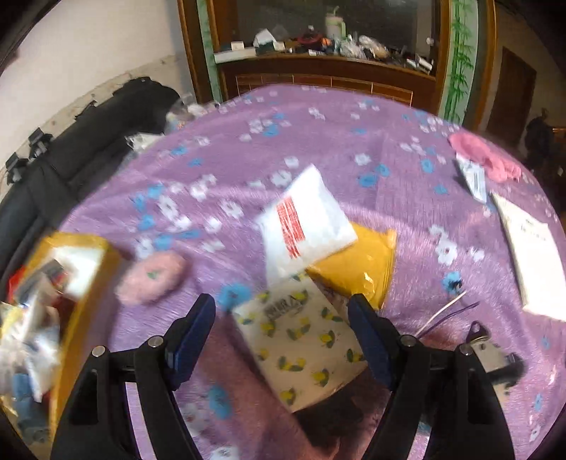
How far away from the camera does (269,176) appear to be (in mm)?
247

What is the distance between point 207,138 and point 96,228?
22.8 centimetres

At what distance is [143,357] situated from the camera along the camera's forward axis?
0.060 metres

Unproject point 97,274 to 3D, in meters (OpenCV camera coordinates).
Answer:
(-0.148, 0.029, 0.125)

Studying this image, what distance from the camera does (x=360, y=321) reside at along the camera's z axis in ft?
0.304

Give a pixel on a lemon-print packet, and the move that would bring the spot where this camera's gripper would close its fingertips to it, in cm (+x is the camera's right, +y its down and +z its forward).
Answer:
(301, 343), offset (0.9, 2.1, -2.0)

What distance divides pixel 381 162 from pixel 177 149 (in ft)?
1.018

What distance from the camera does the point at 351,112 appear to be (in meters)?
0.373

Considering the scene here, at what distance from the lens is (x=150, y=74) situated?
97.4cm

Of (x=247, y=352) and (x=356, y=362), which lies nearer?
(x=356, y=362)

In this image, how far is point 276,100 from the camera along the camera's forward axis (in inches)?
17.27

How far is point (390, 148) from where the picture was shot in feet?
0.917

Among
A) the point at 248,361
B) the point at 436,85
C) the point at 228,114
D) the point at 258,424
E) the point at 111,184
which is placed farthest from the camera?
the point at 436,85

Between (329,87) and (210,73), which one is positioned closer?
(329,87)

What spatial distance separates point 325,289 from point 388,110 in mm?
446

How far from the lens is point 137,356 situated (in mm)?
59

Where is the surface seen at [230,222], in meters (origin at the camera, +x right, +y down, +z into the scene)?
(-0.048, -0.015, 0.199)

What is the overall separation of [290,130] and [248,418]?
1.200 feet

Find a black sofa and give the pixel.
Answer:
[71, 152]
